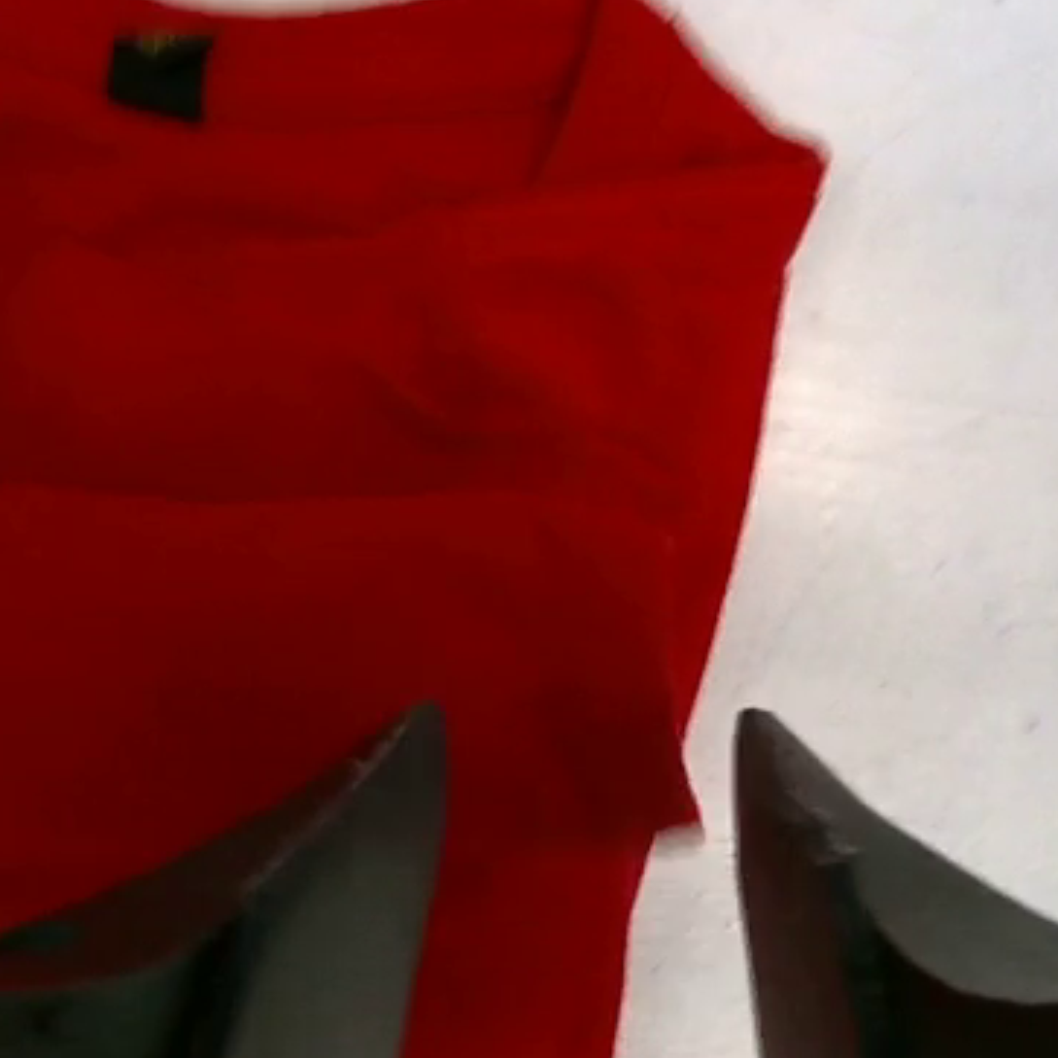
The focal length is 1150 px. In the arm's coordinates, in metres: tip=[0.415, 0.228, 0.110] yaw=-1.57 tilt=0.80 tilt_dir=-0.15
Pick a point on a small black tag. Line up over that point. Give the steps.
Small black tag: pixel (155, 71)
Going straight down, the gripper lands at: (540, 661)
Offset right in the image ≈ -0.070 m
Offset up in the image ≈ 0.108 m
Image right, in the arm's axes = (cos(yaw), sin(yaw)) = (cos(-1.57), sin(-1.57)) = (0.001, -1.000)
Image up, in the arm's axes = (-sin(yaw), cos(yaw)) = (1.000, 0.001)
Move = offset right * image right + offset up * image up = -0.070 * (0.001, -1.000) + 0.108 * (1.000, 0.001) = (0.108, 0.070) m
Goal = tip + move = (0.415, 0.228) + (0.108, 0.070) = (0.523, 0.298) m
Length of the move = sqrt(0.108^2 + 0.070^2) = 0.129 m
Lined up before the move (within 0.02 m)? 0.129 >= 0.02, so no
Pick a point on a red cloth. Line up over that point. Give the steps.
Red cloth: pixel (150, 450)
Going straight down, the gripper lands at: (540, 661)
Offset right in the image ≈ -0.073 m
Offset up in the image ≈ 0.039 m
Image right, in the arm's axes = (cos(yaw), sin(yaw)) = (cos(-1.57), sin(-1.57)) = (0.001, -1.000)
Image up, in the arm's axes = (-sin(yaw), cos(yaw)) = (1.000, 0.001)
Move = offset right * image right + offset up * image up = -0.073 * (0.001, -1.000) + 0.039 * (1.000, 0.001) = (0.039, 0.073) m
Goal = tip + move = (0.415, 0.228) + (0.039, 0.073) = (0.454, 0.301) m
Length of the move = sqrt(0.039^2 + 0.073^2) = 0.083 m
Lined up before the move (within 0.02 m)? 0.083 >= 0.02, so no
